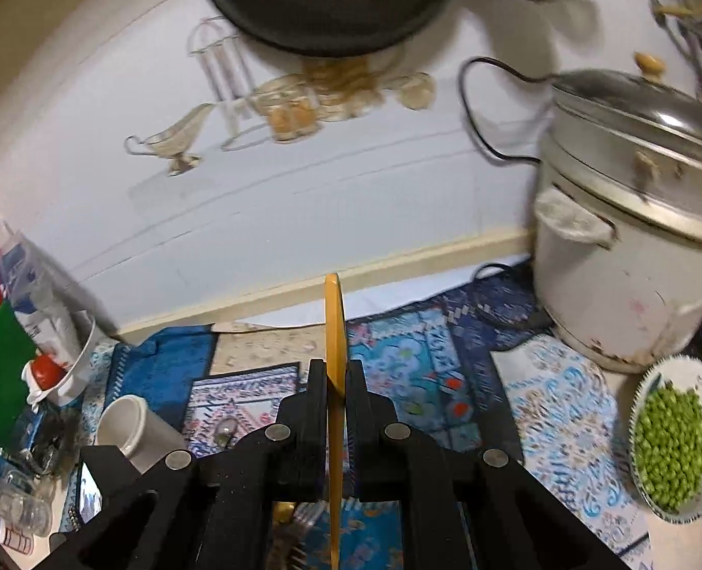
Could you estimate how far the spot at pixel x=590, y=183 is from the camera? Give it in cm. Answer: Somewhere near 19 cm.
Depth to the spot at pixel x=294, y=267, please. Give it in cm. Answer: Depth: 44 cm.
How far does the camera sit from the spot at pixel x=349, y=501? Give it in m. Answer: 0.25 m, roughly.
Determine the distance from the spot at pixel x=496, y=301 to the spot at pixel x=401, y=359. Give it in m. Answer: It comes to 0.14 m.
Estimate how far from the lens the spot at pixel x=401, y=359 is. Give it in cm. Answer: I'd estimate 36 cm.
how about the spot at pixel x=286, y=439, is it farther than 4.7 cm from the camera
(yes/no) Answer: Yes
